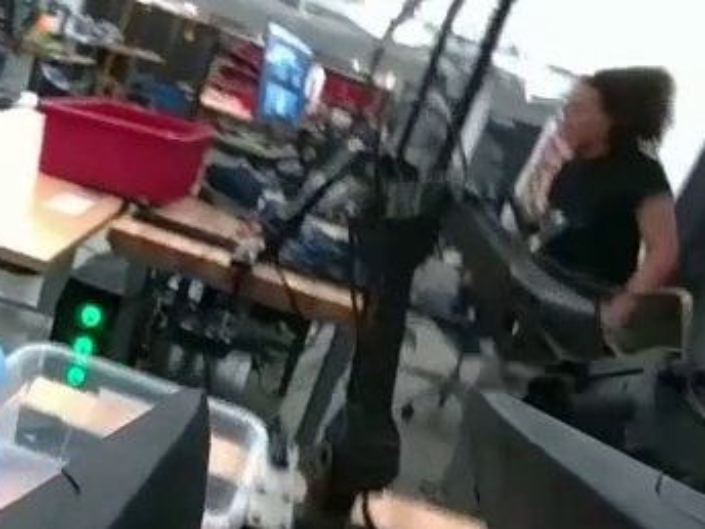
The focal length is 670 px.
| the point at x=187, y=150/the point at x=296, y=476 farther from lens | The point at x=187, y=150 |
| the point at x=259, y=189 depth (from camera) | 2.28 m |
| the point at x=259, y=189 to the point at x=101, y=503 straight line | 2.25 m |
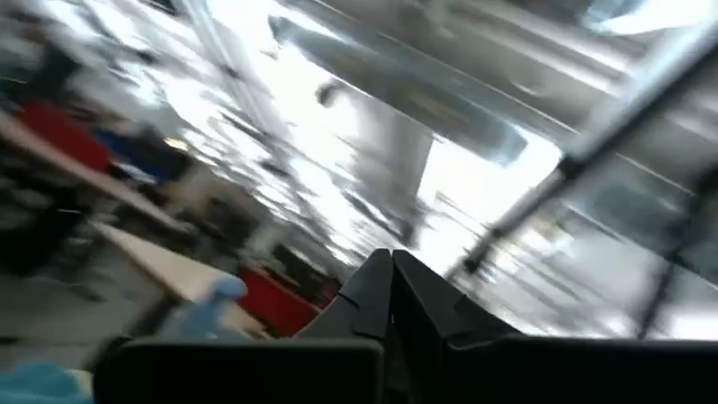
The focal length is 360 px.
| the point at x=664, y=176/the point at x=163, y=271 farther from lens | The point at x=664, y=176 |
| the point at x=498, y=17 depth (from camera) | 2.14 m |
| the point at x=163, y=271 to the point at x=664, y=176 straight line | 2.81 m |
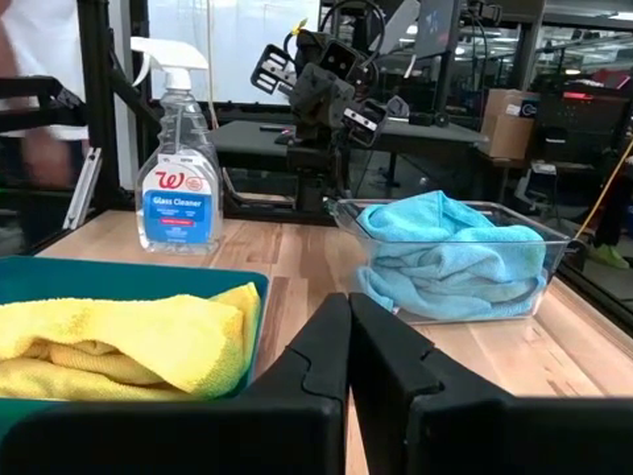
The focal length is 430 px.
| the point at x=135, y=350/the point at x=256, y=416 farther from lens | The point at x=135, y=350 |
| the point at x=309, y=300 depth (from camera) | 0.51 m |
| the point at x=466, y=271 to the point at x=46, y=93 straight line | 0.75 m |
